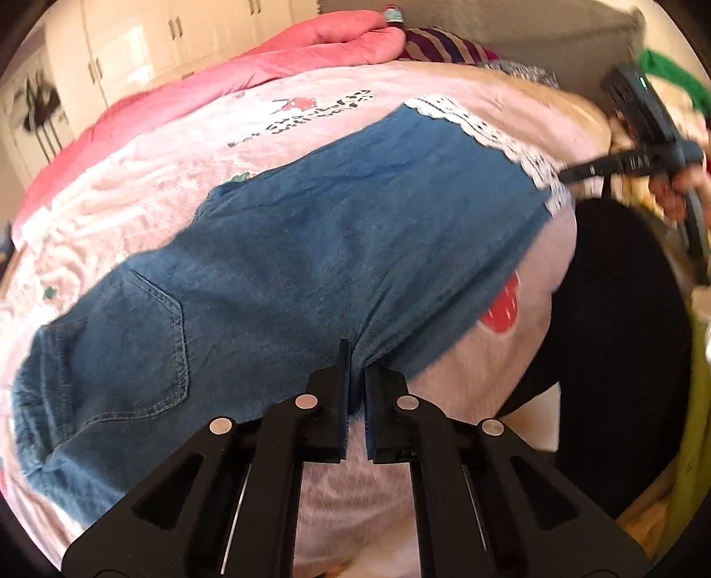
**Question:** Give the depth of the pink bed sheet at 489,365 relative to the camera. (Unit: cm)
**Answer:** Maybe 14.6cm.

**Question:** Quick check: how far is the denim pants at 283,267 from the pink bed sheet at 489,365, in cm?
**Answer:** About 13.5cm apart.

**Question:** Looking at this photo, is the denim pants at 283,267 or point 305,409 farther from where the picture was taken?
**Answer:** The denim pants at 283,267 is the farther one.

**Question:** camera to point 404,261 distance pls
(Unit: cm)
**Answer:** Maybe 14.6cm.

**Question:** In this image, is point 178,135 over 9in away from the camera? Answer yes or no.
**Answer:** Yes.

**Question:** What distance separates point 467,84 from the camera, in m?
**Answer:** That's 0.402m.

